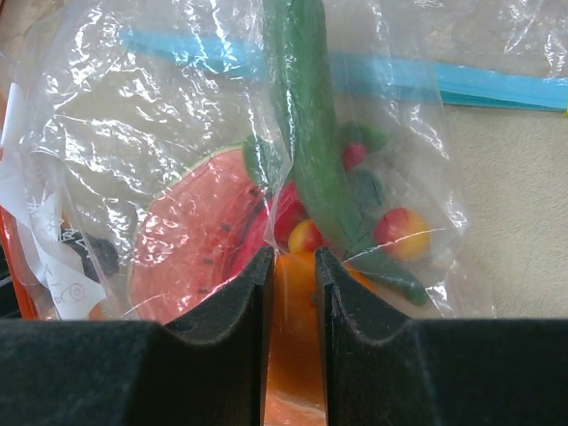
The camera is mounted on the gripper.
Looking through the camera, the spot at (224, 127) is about 22.5 centimeters away.
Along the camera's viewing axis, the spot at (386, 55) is 19.2 centimeters out.
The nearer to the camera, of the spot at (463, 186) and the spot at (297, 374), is the spot at (297, 374).
